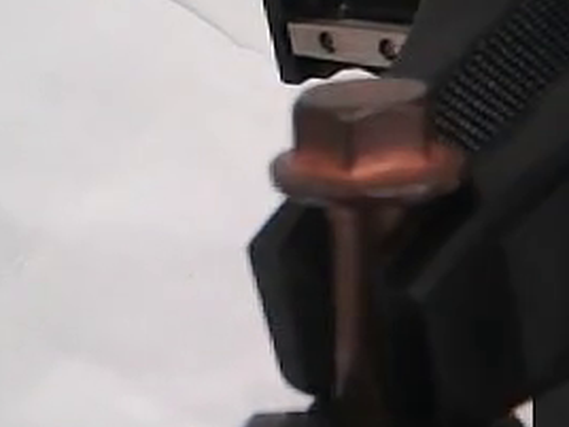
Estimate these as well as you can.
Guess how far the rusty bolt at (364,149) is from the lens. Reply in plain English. The depth at the rusty bolt at (364,149) is 8.9 cm.
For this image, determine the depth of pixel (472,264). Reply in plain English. Pixel (472,264) lies at roughly 10.1 cm from the camera.
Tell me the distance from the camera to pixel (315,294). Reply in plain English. Seen from the camera, pixel (315,294) lies at a depth of 10.2 cm.
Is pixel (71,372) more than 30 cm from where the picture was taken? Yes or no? yes
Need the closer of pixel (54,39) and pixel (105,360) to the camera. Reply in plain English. Looking at pixel (54,39) and pixel (105,360), what sits nearer the lens is pixel (105,360).
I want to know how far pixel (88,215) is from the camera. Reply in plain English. Seen from the camera, pixel (88,215) lies at a depth of 57.9 cm.
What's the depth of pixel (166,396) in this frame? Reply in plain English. Relative to the camera, pixel (166,396) sits at a depth of 50.5 cm.
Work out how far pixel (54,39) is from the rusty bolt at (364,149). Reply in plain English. The segment joining pixel (54,39) and the rusty bolt at (364,149) has a length of 63.5 cm.
